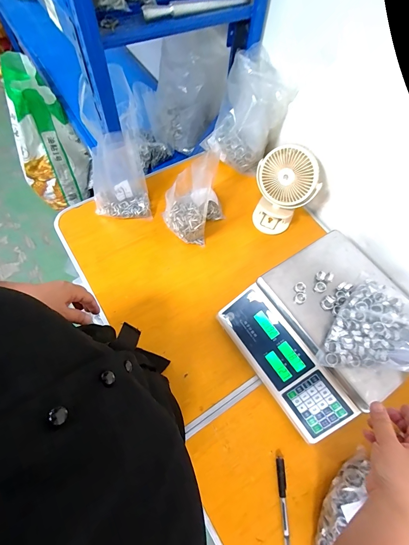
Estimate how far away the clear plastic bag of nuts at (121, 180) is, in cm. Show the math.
Opposite edges: (112, 132), (125, 218)
Physical span ≈ 21.3 cm
Span in pixels = √((125 − 112)² + (218 − 132)²) = 87 px
Focal length ≈ 280 px
Distance from the camera = focal length × physical span ÷ span in pixels = 280 × 21.3 ÷ 87 = 68.6 cm
